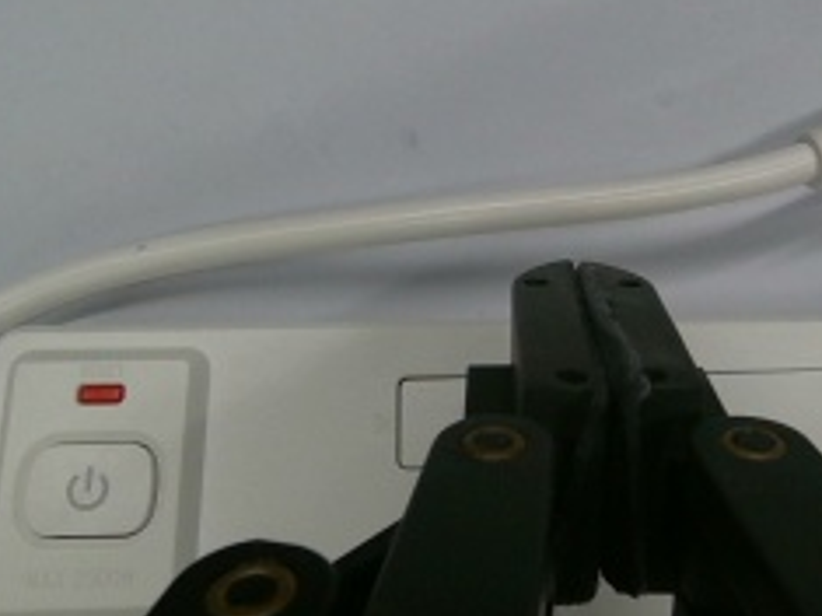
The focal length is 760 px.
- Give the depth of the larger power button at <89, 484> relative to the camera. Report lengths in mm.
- Approximately 108mm.
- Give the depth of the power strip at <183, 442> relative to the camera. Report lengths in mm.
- Approximately 111mm.
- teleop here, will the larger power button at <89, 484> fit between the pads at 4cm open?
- yes
